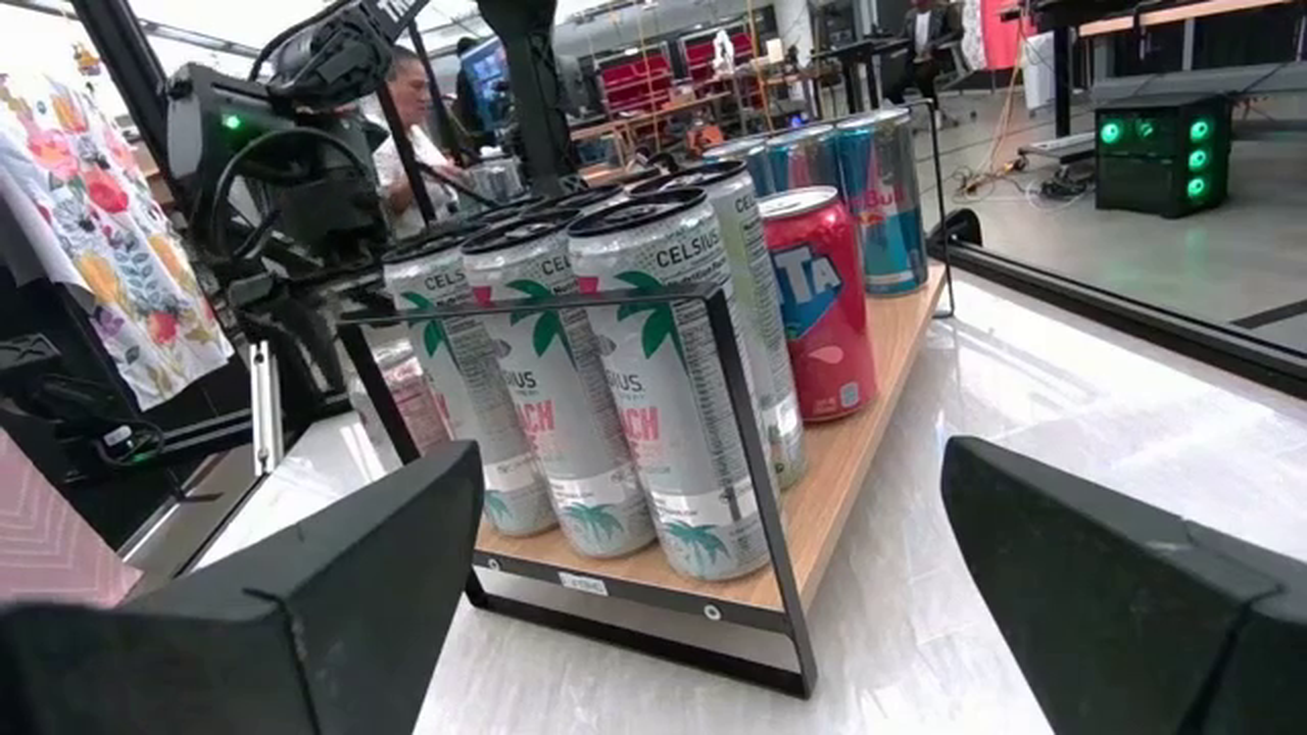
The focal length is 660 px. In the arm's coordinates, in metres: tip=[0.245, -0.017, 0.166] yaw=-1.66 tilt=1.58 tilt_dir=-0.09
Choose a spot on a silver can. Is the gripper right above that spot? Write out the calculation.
Silver can: at (423, 268)
Going straight down, the gripper lands: below the image
Error right in the image ~ -0.113 m
Error up in the image ~ 0.192 m
Image right, in the arm's axes = (cos(yaw), sin(yaw)) = (cos(-1.66), sin(-1.66)) = (-0.089, -0.996)
Image up, in the arm's axes = (-sin(yaw), cos(yaw)) = (0.996, -0.089)
Move = error right * image right + error up * image up = -0.113 * (-0.089, -0.996) + 0.192 * (0.996, -0.089) = (0.201, 0.095) m
New position = tip + move = (0.245, -0.017) + (0.201, 0.095) = (0.446, 0.078) m
Length of the move = sqrt(0.201**2 + 0.095**2) = 0.222 m
Lined up (within 0.02 m)? 0.222 >= 0.02, so no
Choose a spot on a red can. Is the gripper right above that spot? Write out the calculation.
Red can: at (805, 217)
Going straight down, the gripper lands: below the image
Error right in the image ~ 0.065 m
Error up in the image ~ 0.249 m
Image right, in the arm's axes = (cos(yaw), sin(yaw)) = (cos(-1.66), sin(-1.66)) = (-0.089, -0.996)
Image up, in the arm's axes = (-sin(yaw), cos(yaw)) = (0.996, -0.089)
Move = error right * image right + error up * image up = 0.065 * (-0.089, -0.996) + 0.249 * (0.996, -0.089) = (0.242, -0.087) m
New position = tip + move = (0.245, -0.017) + (0.242, -0.087) = (0.487, -0.104) m
Length of the move = sqrt(0.242**2 + (-0.087)**2) = 0.257 m
Lined up (within 0.02 m)? 0.257 >= 0.02, so no
